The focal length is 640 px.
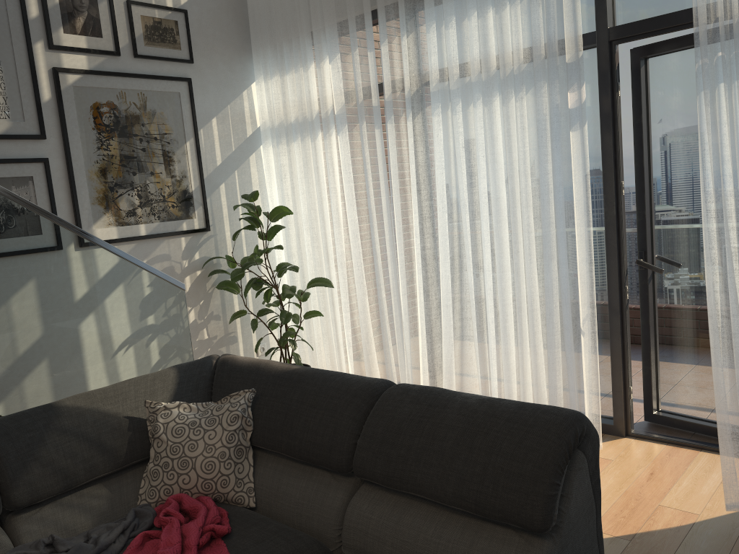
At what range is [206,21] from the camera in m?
4.21

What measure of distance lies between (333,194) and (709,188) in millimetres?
2182

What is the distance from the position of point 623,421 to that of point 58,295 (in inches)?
108

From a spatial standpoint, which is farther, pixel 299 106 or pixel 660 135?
pixel 299 106

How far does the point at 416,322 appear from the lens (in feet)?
12.7

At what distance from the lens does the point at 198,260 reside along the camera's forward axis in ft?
13.8

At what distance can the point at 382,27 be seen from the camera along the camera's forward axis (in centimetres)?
365

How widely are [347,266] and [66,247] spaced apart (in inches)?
79.0

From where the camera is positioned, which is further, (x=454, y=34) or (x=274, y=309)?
(x=274, y=309)

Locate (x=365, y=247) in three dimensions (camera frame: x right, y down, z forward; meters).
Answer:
(-0.03, -0.19, 4.09)

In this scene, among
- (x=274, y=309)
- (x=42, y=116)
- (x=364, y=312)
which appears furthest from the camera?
(x=274, y=309)

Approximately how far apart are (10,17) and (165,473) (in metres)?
2.61

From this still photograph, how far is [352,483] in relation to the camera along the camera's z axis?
1996mm

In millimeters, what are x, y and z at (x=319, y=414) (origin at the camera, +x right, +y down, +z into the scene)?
(-165, 452, 2104)

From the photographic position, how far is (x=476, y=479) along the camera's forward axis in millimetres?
1662

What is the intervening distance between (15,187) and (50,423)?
1758 mm

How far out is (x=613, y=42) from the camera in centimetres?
308

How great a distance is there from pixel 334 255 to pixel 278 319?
764 mm

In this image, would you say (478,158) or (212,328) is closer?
(478,158)

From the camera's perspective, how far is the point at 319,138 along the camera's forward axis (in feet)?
13.7

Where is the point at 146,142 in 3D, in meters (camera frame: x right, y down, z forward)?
(-1.36, -0.82, 3.90)

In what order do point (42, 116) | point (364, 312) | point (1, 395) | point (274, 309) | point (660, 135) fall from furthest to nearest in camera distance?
point (274, 309)
point (364, 312)
point (42, 116)
point (660, 135)
point (1, 395)

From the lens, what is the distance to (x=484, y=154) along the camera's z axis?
11.1ft
